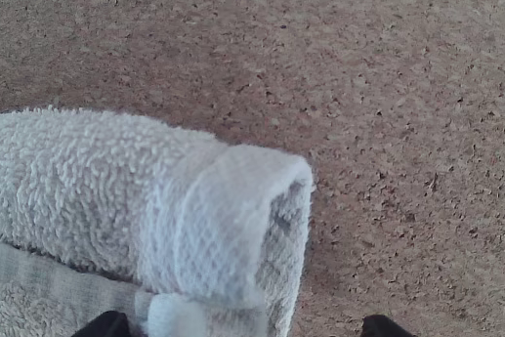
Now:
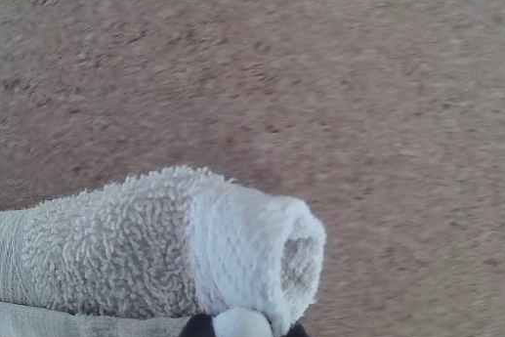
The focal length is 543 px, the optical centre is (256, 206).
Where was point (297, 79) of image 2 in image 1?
out of view
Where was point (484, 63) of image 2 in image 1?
out of view
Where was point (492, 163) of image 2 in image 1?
out of view
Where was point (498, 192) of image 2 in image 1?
out of view
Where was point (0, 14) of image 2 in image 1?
out of view
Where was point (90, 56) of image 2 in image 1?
out of view
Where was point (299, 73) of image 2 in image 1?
out of view
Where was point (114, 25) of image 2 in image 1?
out of view
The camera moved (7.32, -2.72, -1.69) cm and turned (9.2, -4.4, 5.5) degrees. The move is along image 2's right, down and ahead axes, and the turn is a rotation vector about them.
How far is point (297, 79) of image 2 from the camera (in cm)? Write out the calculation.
Same point in image 1: out of view, so can't triangulate
Estimated depth ~ 10.9 cm
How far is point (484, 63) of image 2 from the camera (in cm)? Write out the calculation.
Same point in image 1: out of view, so can't triangulate
Estimated depth ~ 9.9 cm
